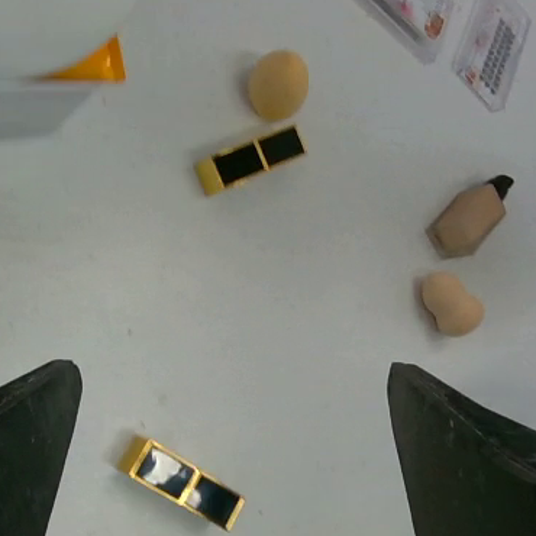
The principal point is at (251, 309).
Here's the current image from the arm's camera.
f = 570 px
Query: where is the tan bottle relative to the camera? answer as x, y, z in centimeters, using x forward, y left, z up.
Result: (46.8, -18.6, 8.2)
